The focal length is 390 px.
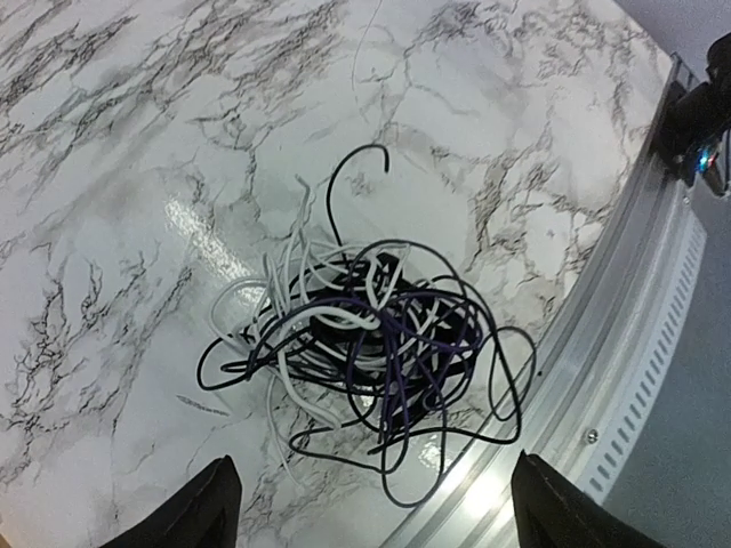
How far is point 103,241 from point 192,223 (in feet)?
0.181

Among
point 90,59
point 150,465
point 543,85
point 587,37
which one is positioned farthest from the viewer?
point 587,37

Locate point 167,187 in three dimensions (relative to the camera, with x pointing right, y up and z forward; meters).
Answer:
(-0.117, 0.054, 0.195)

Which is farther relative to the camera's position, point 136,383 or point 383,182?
point 383,182

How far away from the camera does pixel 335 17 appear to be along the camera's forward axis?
250mm

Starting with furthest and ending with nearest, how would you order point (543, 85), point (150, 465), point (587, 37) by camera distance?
point (587, 37) → point (543, 85) → point (150, 465)

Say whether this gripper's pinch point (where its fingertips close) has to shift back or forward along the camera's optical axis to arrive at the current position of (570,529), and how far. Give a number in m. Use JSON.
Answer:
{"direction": "back", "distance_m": 0.034}

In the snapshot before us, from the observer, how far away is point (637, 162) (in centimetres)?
29.4

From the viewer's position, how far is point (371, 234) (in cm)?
21.5

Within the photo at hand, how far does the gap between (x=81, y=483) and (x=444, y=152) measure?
0.297 metres

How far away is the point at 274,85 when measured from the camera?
225 mm

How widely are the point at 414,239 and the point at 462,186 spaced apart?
52 millimetres

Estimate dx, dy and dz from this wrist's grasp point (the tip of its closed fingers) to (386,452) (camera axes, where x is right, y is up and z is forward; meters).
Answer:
(0.006, -0.037, 0.098)

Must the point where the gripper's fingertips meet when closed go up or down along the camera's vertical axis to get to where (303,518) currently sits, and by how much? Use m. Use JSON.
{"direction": "down", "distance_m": 0.070}

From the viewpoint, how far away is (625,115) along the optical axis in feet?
1.012

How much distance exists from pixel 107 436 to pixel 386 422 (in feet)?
0.484

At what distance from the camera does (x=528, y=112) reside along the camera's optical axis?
0.269 metres

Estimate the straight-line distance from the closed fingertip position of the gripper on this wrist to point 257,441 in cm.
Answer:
10.7

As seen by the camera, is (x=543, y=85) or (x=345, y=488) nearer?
(x=345, y=488)

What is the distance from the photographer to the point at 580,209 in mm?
259

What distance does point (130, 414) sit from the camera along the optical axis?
16.5 centimetres

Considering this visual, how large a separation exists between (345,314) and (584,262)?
18.3 centimetres

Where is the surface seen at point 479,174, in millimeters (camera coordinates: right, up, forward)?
(71, 71, 243)

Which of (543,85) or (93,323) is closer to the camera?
(93,323)

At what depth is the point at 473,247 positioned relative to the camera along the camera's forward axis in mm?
229

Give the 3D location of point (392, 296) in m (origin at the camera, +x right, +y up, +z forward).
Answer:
(0.010, -0.007, 0.186)

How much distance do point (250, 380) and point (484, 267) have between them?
0.487ft
